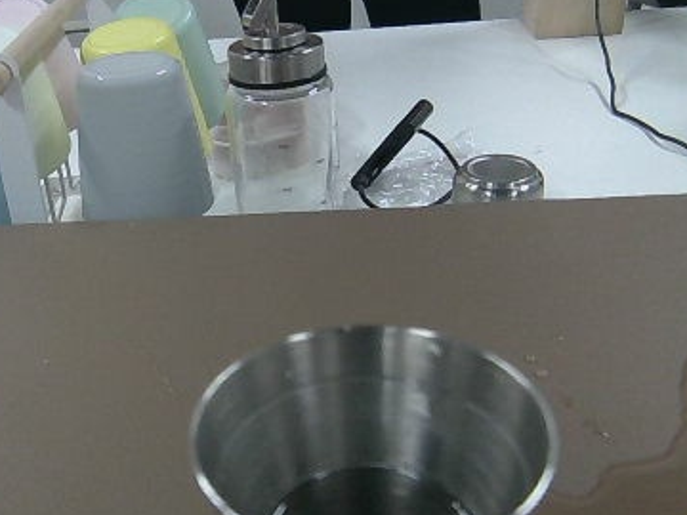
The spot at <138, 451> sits 284 mm from the camera.
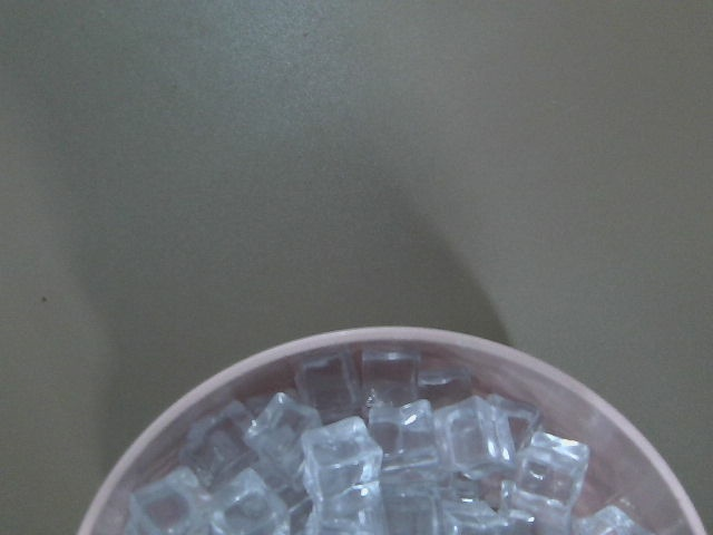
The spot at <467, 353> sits 179 mm from the camera.
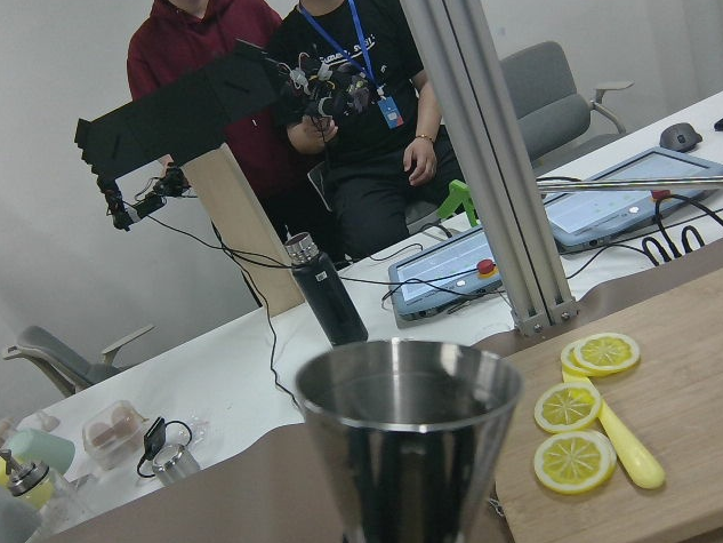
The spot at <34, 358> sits 1520 mm from the camera.
